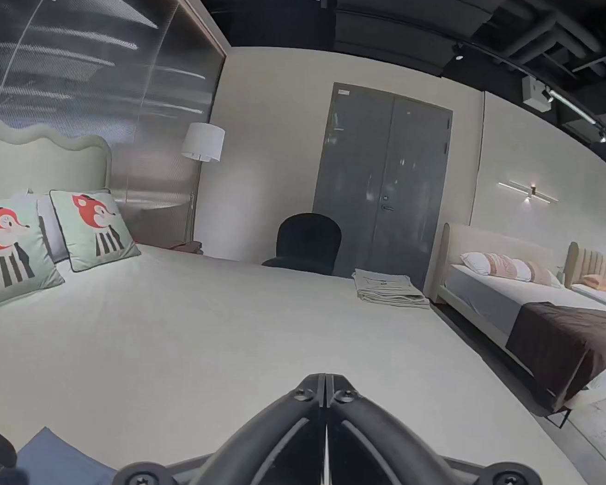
### Given pixel <273, 247> and pixel <416, 326>, return the one farther from the camera.
pixel <273, 247>

### how about pixel <498, 231>, is it farther than 1 m from the camera
yes

### Distance from pixel <171, 275> to pixel <416, 326>?
0.95 m

### Need the farther of pixel <396, 136> and pixel <537, 296> from the camera.
pixel <396, 136>

### What's the camera depth reading for pixel <508, 208>?
2.60 m

### Distance of pixel <171, 275> from the lens?
0.99 m

### Pixel <498, 231> and pixel <508, 208>: distance?
0.35 m

